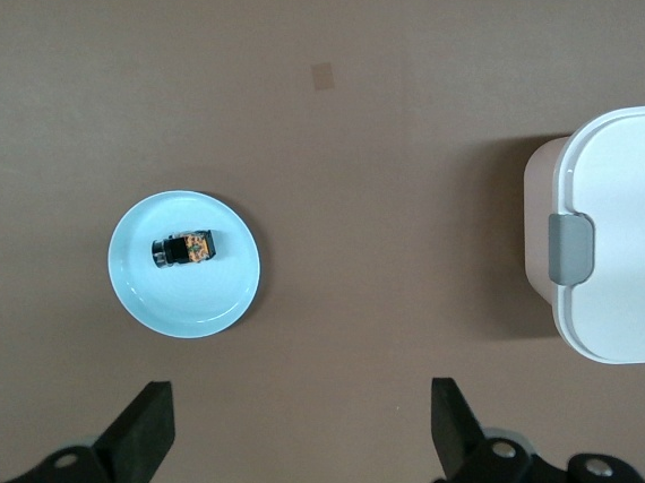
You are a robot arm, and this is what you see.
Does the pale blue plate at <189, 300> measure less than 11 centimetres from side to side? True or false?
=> false
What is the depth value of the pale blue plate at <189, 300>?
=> 21.9 inches, roughly.
